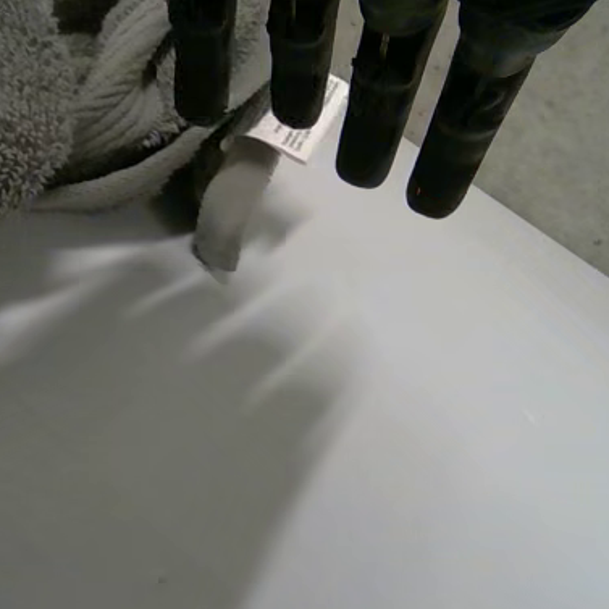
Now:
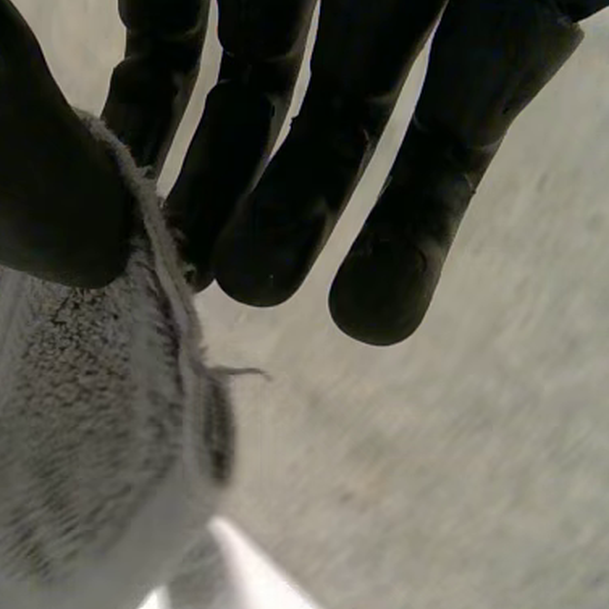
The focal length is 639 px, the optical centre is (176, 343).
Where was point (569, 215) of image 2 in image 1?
out of view
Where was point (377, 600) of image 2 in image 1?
out of view
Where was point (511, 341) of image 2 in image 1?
out of view
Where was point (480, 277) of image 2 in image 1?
out of view
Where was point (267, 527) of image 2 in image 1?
[581, 221]
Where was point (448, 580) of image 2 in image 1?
out of view
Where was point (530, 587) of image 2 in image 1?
out of view
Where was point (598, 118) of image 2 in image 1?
out of view
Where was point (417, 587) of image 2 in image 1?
out of view
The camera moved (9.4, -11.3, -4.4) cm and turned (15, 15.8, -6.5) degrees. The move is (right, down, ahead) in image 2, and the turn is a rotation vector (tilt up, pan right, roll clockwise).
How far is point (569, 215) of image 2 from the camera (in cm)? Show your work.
Match in image 1: out of view, so can't triangulate
Depth by eye ≈ 56.1 cm
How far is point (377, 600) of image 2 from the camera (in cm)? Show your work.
Match in image 1: out of view, so can't triangulate
Depth by eye ≈ 64.0 cm
